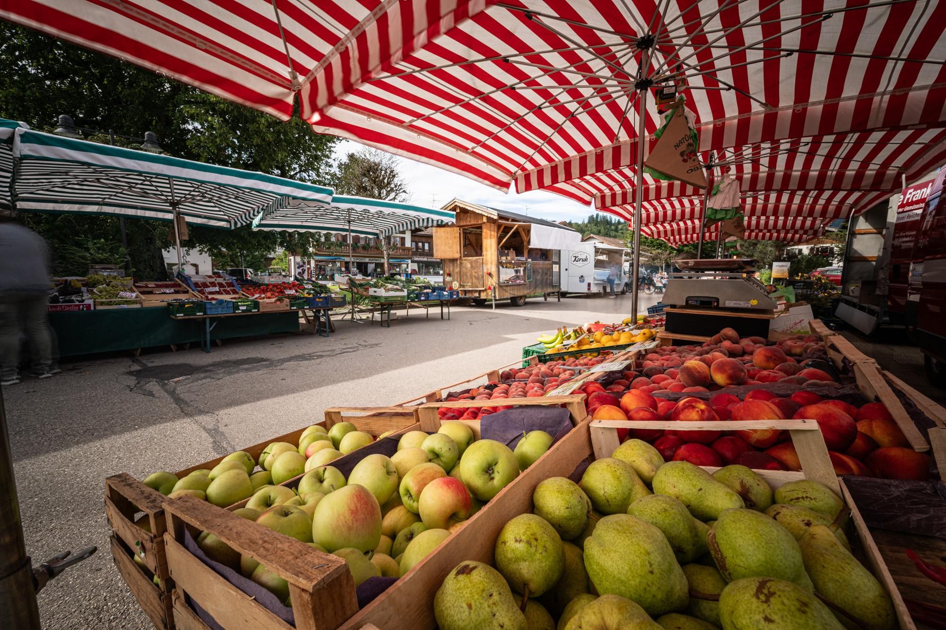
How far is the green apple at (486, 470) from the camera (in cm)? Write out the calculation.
Endpoints: (465, 485), (509, 447)
True size ≈ 7.9 cm
Size in the image = √((509 − 465)² + (485 − 447)²) = 58 px
Focal length ≈ 370 px
Depth = focal length × true size ÷ size in the image = 370 × 7.9 ÷ 58 = 50.4 cm
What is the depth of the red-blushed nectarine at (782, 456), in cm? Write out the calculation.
Endpoints: (770, 446), (800, 469)
True size ≈ 5.3 cm
Size in the image = √((800 − 770)² + (469 − 446)²) = 38 px
Depth = focal length × true size ÷ size in the image = 370 × 5.3 ÷ 38 = 51.6 cm
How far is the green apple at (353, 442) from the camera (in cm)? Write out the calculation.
Endpoints: (338, 449), (371, 434)
True size ≈ 6.9 cm
Size in the image = √((371 − 338)² + (449 − 434)²) = 36 px
Depth = focal length × true size ÷ size in the image = 370 × 6.9 ÷ 36 = 70.9 cm
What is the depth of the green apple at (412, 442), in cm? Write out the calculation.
Endpoints: (398, 441), (428, 436)
True size ≈ 5.4 cm
Size in the image = √((428 − 398)² + (441 − 436)²) = 30 px
Depth = focal length × true size ÷ size in the image = 370 × 5.4 ÷ 30 = 66.6 cm
